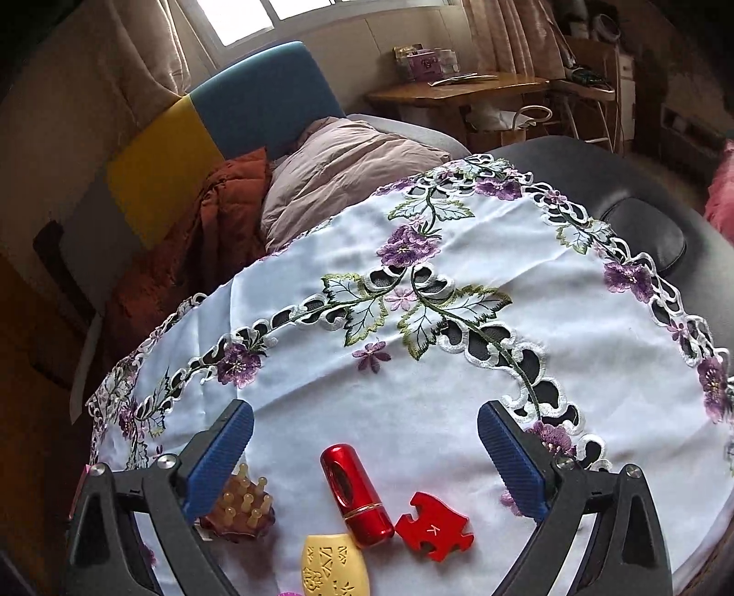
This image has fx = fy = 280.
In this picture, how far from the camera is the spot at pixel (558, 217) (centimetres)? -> About 23.5 centimetres.
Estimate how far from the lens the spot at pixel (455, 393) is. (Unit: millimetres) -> The depth is 183 millimetres.
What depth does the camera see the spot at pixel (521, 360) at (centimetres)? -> Approximately 17.6 centimetres.
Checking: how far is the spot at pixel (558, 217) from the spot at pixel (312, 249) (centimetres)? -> About 28.7 centimetres apart.
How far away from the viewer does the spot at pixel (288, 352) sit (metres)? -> Approximately 0.250 metres.
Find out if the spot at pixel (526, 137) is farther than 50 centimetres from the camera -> Yes.
